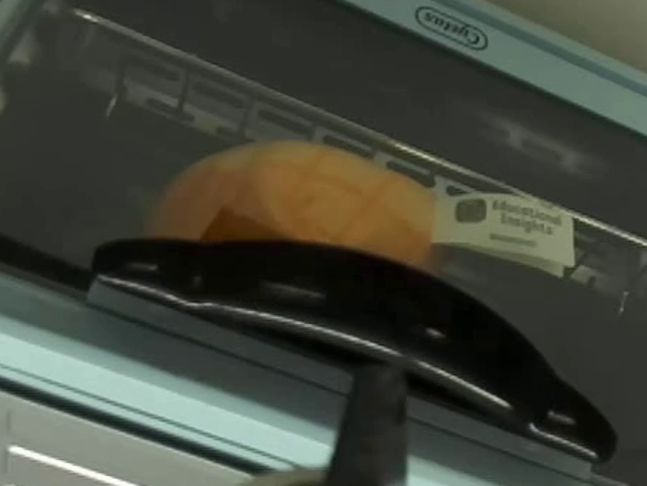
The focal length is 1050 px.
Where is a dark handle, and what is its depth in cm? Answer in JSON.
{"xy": [325, 296], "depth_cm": 25.6}
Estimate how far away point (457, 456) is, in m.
0.264
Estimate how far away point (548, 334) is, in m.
0.312
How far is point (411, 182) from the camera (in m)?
0.319
